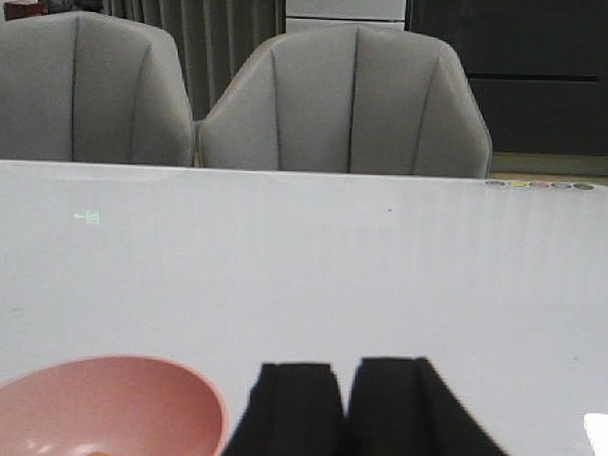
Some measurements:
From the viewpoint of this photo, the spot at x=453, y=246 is 66 centimetres away.
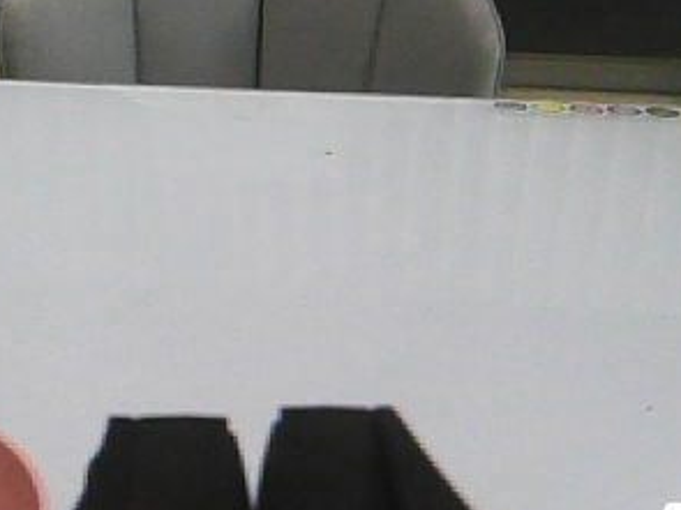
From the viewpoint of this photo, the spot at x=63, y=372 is 49 centimetres away.
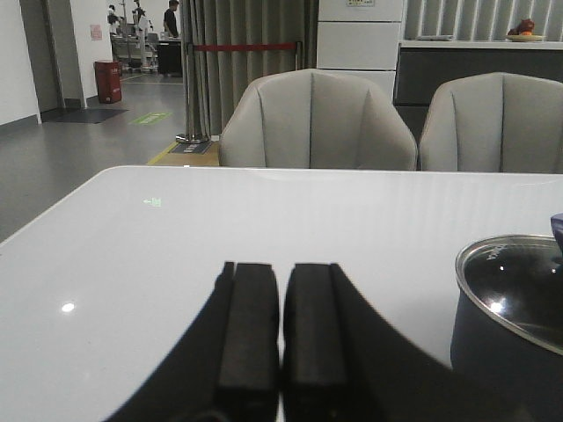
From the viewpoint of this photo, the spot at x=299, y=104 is 114 centimetres away.
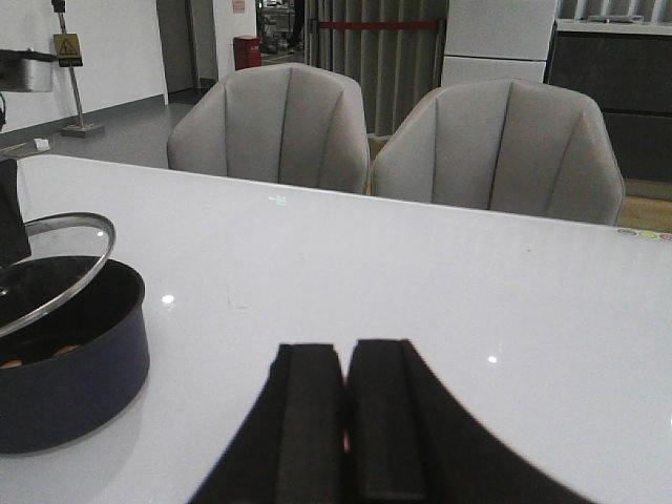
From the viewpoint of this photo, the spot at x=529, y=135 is 106 centimetres away.
